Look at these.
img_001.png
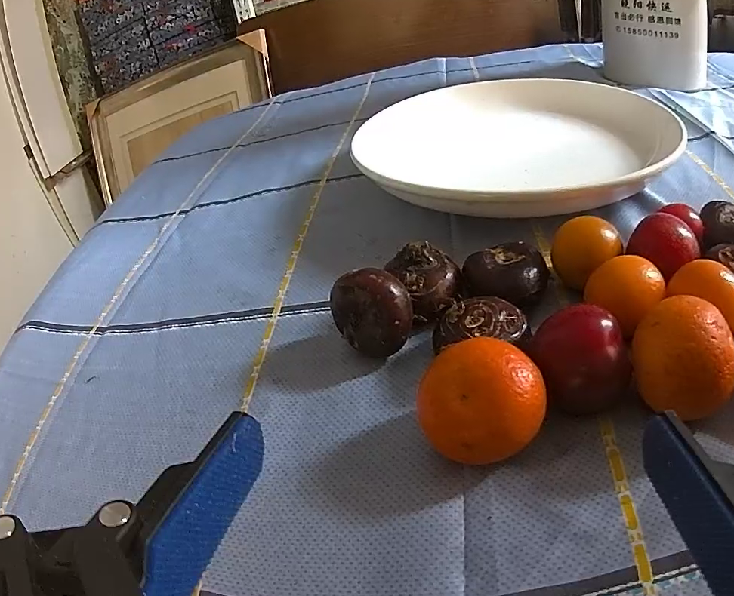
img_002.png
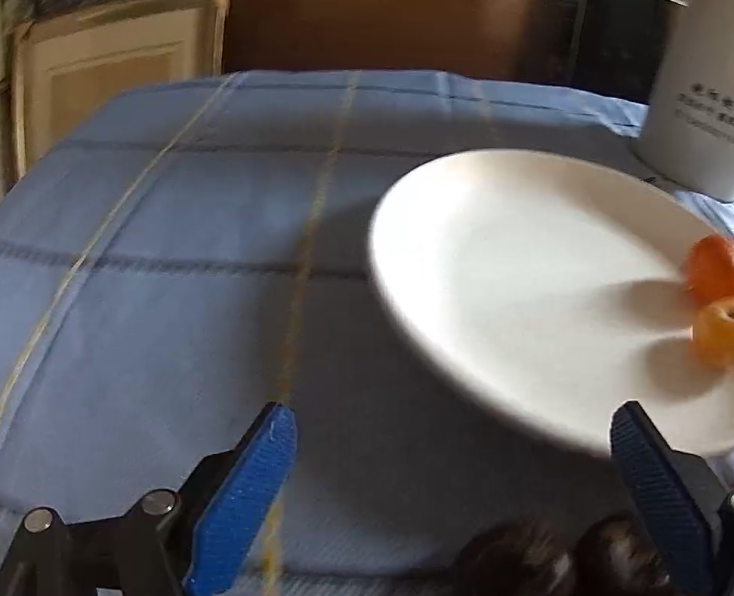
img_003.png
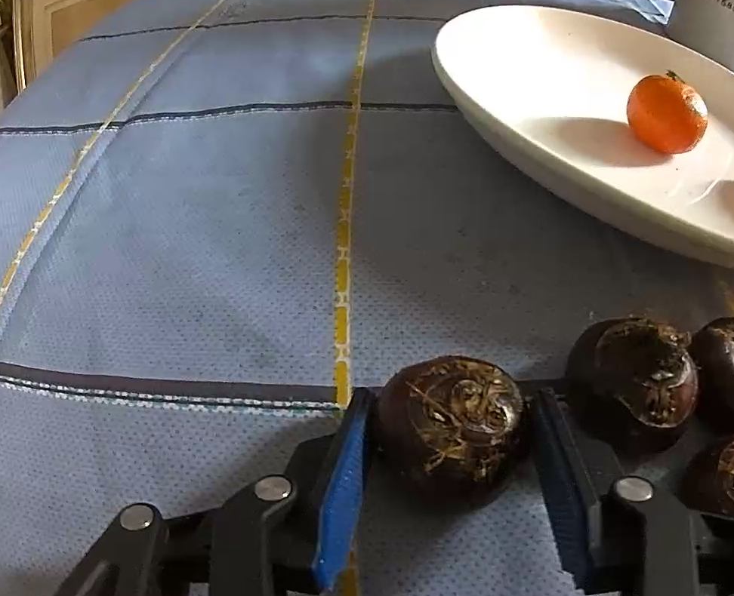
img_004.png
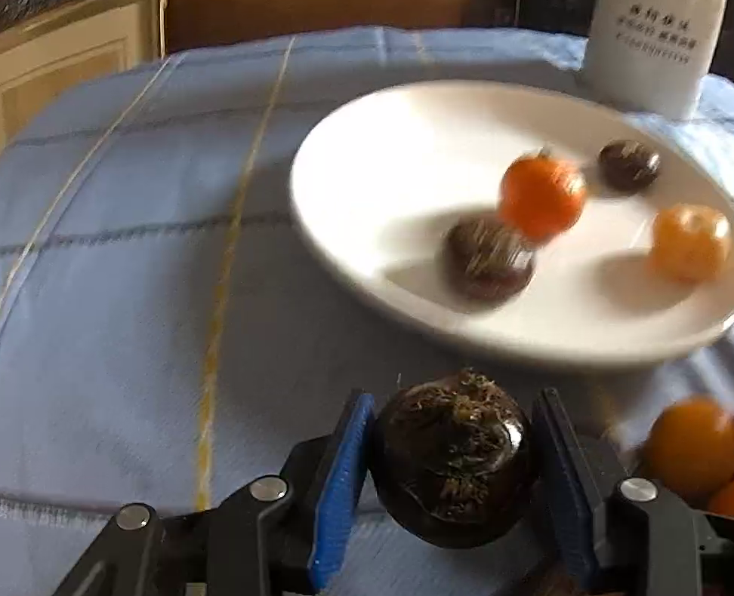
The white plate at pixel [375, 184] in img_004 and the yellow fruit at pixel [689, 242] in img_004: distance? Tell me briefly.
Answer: roughly 171 mm
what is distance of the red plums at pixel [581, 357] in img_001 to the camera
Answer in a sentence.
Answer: Its depth is about 149 mm.
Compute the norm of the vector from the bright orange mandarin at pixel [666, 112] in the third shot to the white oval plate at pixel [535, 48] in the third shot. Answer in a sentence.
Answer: It comes to 115 mm.
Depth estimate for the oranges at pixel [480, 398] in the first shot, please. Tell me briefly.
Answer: Close to 143 mm.
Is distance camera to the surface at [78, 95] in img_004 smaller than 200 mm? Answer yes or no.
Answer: no
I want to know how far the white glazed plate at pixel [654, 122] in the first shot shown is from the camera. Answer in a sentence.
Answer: Its depth is about 300 mm.
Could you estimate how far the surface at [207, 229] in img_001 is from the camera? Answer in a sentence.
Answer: It's 379 mm away.
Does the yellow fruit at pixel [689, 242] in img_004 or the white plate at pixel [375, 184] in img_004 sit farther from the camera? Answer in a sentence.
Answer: The white plate, it's more distant.
